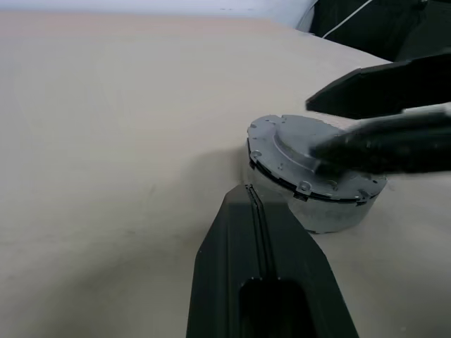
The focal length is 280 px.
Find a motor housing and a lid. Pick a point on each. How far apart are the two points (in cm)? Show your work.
Motor housing: pixel (331, 210), depth: about 14.5 cm
Lid: pixel (296, 151), depth: about 15.6 cm
Offset across the image: about 3.6 cm
Depth offset = 15.6 - 14.5 = 1.1 cm
Total distance = sqrt(offset across the image^2 + depth offset^2) = sqrt(3.6^2 + 1.1^2) = 3.8 cm
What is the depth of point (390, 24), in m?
0.795
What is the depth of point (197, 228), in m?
0.156
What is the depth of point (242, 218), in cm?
7.2
